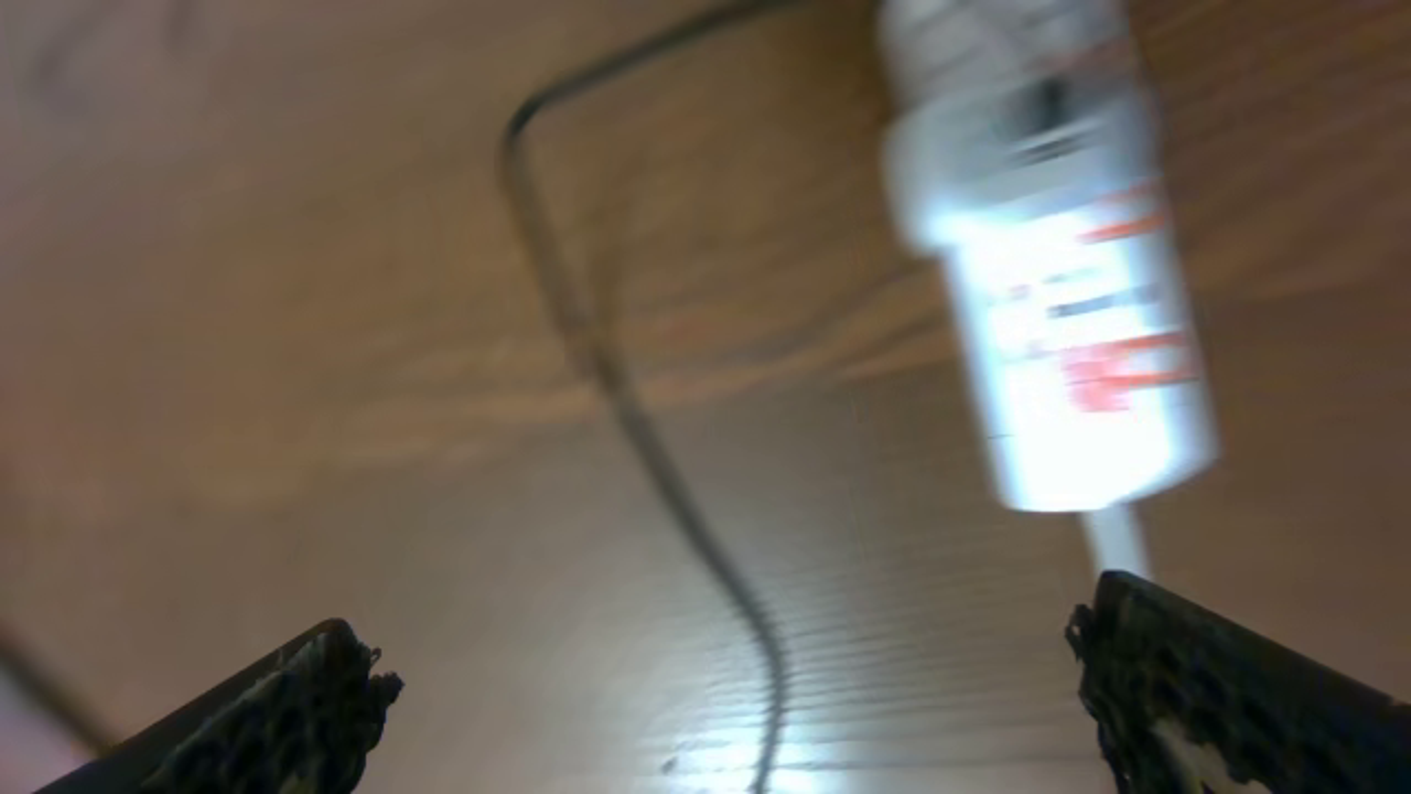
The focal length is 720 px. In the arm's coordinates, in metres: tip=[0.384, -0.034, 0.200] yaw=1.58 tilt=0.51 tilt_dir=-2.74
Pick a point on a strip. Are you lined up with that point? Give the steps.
Strip: at (1059, 287)
Where the gripper would land: (803, 495)
Error right in the image ~ 0.093 m
Error up in the image ~ 0.079 m
Image right, in the arm's axes = (cos(yaw), sin(yaw)) = (cos(1.58), sin(1.58)) = (-0.009, 1.000)
Image up, in the arm's axes = (-sin(yaw), cos(yaw)) = (-1.000, -0.009)
Move = error right * image right + error up * image up = 0.093 * (-0.009, 1.000) + 0.079 * (-1.000, -0.009) = (-0.080, 0.092) m
Target = tip + move = (0.384, -0.034) + (-0.080, 0.092) = (0.304, 0.058) m
Length of the move = sqrt((-0.080)**2 + 0.092**2) = 0.122 m
Lined up (within 0.02 m)? 0.122 >= 0.02, so no
